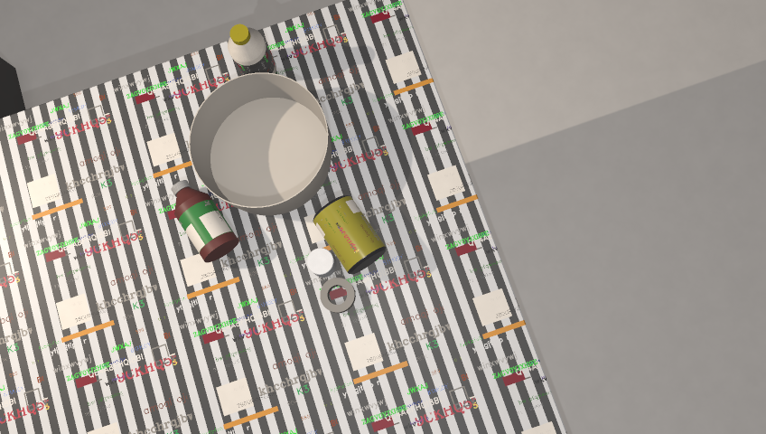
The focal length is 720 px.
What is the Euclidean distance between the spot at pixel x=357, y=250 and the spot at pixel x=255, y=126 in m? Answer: 0.303
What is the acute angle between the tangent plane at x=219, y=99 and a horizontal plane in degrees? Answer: 87
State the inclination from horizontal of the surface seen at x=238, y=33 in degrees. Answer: 0
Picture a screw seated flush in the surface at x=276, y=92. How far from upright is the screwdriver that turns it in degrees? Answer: 84
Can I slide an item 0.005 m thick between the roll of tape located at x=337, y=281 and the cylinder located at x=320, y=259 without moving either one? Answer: Yes
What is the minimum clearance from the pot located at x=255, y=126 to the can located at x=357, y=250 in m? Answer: 0.035
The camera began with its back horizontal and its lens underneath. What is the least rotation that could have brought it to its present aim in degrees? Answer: 12
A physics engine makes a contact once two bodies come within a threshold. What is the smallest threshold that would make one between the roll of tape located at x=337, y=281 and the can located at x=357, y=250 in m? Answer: 0.013
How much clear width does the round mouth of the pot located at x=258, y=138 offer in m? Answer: 0.220
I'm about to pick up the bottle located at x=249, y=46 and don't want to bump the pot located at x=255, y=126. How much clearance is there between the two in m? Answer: 0.019
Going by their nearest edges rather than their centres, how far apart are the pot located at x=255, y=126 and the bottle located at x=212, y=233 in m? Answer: 0.012
